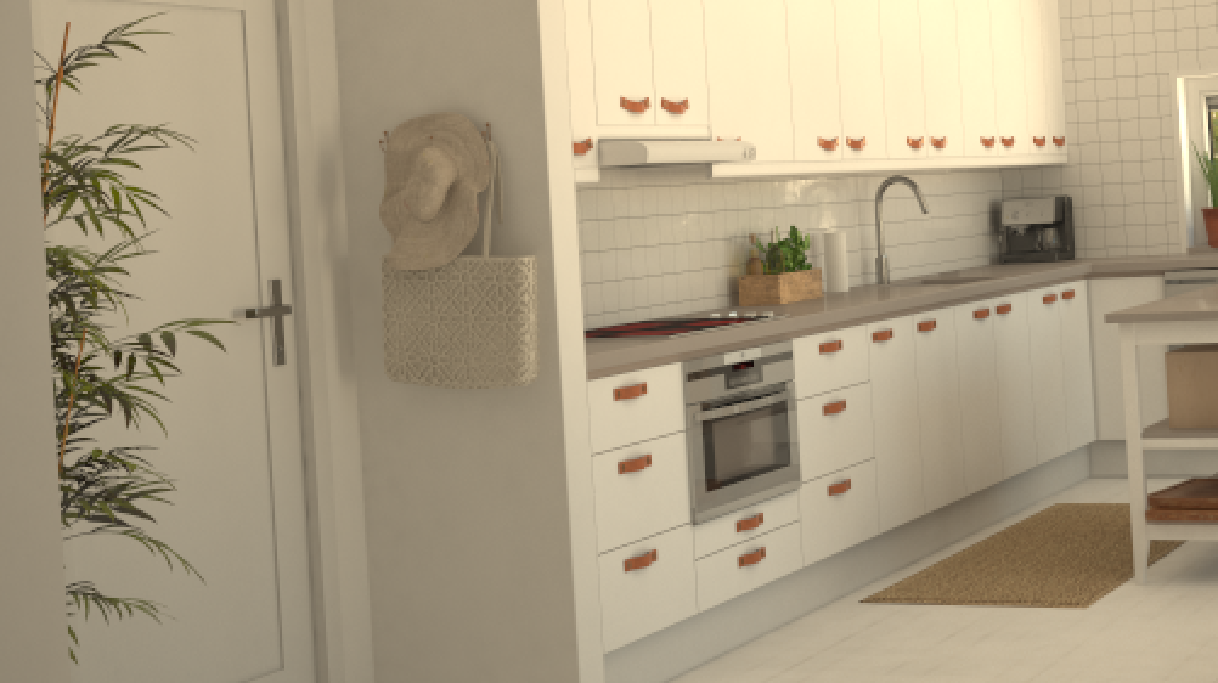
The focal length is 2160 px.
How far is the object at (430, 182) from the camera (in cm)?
531.8
